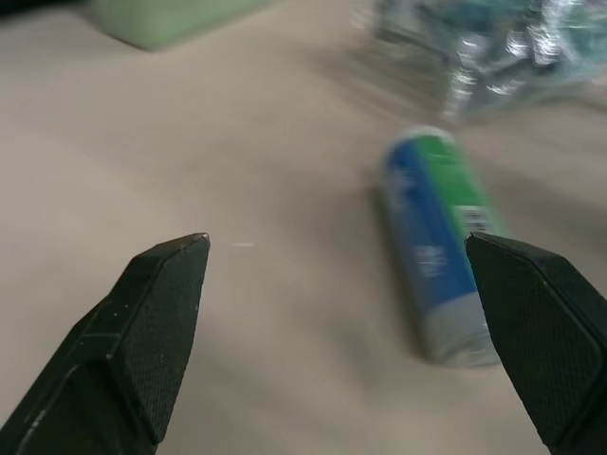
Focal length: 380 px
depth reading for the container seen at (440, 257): 18.3 cm
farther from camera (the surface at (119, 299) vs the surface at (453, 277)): the surface at (453, 277)
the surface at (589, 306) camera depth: 6.2 cm
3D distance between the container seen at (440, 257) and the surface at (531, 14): 28.7 cm
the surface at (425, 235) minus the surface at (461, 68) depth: -14.2 cm
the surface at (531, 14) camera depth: 32.9 cm
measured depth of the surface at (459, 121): 33.6 cm
